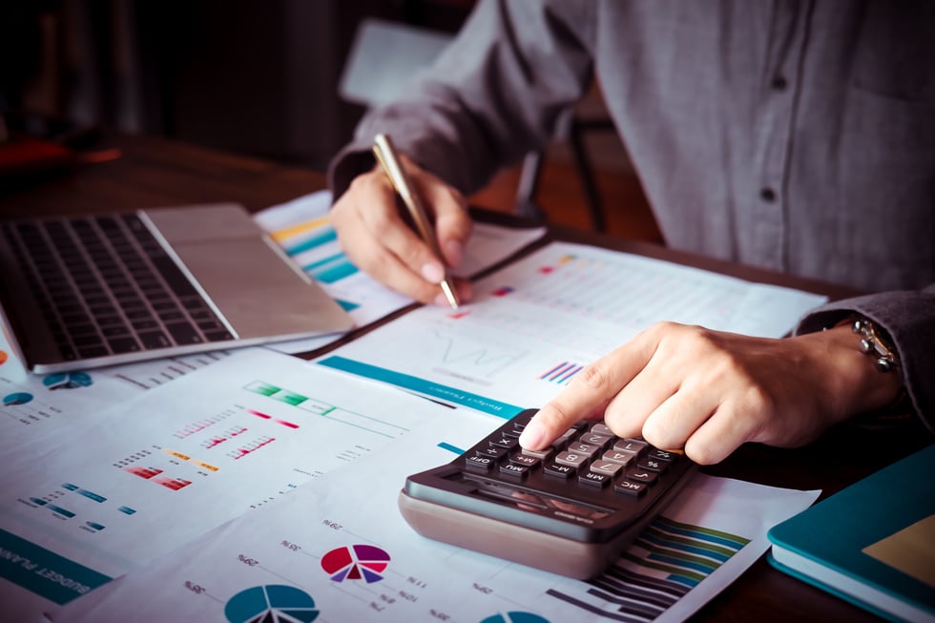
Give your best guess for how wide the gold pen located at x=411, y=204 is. About 1.0cm, judging by the image.
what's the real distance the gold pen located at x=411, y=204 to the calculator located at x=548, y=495 It's about 31.4cm.
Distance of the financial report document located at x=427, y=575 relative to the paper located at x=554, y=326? I'd say 25.6cm.
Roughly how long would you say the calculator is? I'd guess 12.7cm.
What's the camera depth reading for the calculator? Maybe 59.4cm.
